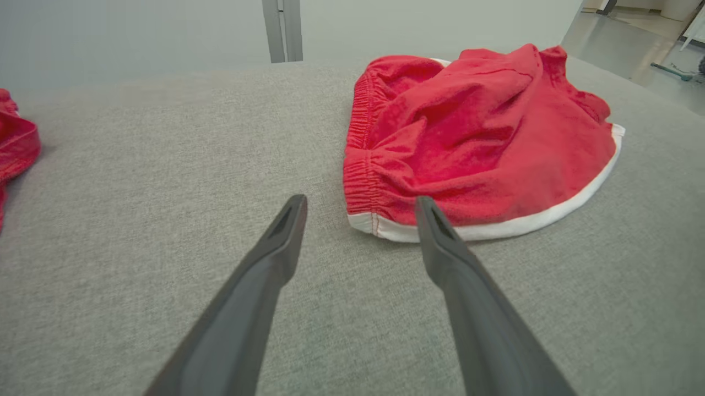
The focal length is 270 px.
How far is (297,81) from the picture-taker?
308 millimetres

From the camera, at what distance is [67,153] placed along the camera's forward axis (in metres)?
0.20

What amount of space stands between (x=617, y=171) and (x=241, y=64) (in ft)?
2.27

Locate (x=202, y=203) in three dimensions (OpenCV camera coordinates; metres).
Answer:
(-0.095, 0.009, 0.172)

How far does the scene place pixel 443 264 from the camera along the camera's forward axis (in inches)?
3.12

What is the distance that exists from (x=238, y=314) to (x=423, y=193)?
0.11m

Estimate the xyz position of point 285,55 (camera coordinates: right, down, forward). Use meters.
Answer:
(-0.159, -0.324, 0.648)

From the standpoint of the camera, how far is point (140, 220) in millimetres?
160

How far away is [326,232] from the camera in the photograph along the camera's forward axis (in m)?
0.16

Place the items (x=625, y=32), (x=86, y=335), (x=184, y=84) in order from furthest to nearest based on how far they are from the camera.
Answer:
(x=625, y=32)
(x=184, y=84)
(x=86, y=335)

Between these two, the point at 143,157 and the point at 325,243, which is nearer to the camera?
the point at 325,243

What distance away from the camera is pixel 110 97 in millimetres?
269

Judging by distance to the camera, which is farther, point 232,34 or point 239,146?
point 232,34

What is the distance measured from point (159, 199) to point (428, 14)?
2.557 feet

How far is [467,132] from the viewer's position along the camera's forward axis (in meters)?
0.19

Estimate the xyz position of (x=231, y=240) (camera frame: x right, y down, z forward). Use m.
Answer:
(-0.069, 0.029, 0.155)

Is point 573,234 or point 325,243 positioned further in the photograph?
point 573,234

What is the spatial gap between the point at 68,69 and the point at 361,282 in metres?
0.74

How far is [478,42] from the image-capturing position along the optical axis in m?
0.81

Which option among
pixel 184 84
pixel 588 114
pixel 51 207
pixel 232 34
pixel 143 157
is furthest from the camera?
pixel 232 34

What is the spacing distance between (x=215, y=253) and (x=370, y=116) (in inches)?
5.76

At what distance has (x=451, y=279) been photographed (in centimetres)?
7.4

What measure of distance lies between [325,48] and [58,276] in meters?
0.67
